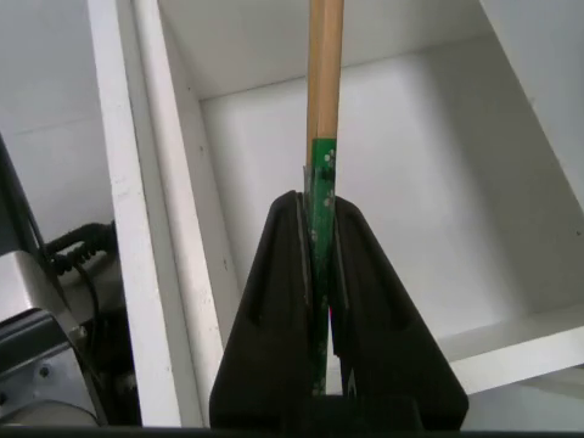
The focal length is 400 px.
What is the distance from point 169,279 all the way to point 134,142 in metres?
0.076

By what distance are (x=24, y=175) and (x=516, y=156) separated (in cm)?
91.7

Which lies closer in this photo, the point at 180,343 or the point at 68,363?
the point at 180,343

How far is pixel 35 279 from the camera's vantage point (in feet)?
0.973

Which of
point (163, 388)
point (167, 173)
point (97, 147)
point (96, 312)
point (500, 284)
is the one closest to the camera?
point (163, 388)

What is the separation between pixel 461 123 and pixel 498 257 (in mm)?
132

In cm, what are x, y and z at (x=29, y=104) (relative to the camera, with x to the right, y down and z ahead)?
(-59.6, -26.2, 88.9)

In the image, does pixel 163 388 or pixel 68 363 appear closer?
pixel 163 388

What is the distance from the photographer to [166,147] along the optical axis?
251 mm

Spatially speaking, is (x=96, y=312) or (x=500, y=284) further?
(x=96, y=312)

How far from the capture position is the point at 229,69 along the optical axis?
37.9 cm

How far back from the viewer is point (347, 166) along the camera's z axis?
0.374 m

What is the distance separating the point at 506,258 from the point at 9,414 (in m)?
0.413

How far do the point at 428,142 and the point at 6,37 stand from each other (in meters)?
1.065

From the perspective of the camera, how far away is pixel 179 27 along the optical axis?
320 mm

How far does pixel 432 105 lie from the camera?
391mm

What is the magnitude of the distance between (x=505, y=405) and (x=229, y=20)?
35.9cm

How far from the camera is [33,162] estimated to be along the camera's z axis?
84.6 centimetres

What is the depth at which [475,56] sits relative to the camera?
0.409 m

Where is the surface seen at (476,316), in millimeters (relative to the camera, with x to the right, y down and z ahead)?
(151, 81, 328)

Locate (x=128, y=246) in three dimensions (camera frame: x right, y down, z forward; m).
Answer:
(-0.082, 0.014, 0.197)

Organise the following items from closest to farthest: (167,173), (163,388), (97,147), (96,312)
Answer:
(163,388) < (167,173) < (96,312) < (97,147)

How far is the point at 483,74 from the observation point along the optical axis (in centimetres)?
40.3
